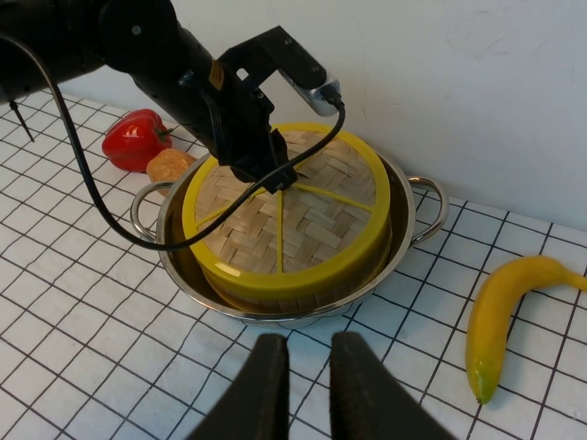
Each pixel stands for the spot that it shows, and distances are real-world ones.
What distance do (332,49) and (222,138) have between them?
22.6 cm

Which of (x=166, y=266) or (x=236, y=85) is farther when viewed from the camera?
(x=166, y=266)

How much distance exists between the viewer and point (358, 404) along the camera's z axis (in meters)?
0.086

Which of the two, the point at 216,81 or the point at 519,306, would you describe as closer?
the point at 216,81

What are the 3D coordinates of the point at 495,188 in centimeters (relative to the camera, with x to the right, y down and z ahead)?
(22.8, -3.5, 63.0)

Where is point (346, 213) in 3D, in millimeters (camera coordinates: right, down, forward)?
(51, -6, 536)

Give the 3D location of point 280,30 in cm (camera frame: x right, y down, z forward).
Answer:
(-1.1, -16.0, 47.3)

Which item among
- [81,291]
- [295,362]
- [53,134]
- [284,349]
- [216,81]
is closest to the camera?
[284,349]

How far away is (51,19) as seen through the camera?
0.330 m

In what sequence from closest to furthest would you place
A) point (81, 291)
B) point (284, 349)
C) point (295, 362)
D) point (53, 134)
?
point (284, 349), point (295, 362), point (81, 291), point (53, 134)

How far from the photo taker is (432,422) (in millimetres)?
81

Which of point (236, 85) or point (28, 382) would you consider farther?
point (28, 382)

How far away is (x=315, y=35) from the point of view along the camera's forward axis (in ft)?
1.971

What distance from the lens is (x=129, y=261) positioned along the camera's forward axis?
2.168 feet

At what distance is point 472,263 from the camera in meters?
0.596

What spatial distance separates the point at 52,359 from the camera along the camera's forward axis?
0.585 m

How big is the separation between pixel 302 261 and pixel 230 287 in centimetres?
7.5

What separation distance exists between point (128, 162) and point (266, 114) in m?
0.339

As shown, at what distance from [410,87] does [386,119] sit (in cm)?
5.5

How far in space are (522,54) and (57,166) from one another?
0.624 meters

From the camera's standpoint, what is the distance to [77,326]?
1.999 feet

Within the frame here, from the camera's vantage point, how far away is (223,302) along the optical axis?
55.2 cm

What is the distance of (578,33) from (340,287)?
29.7 centimetres
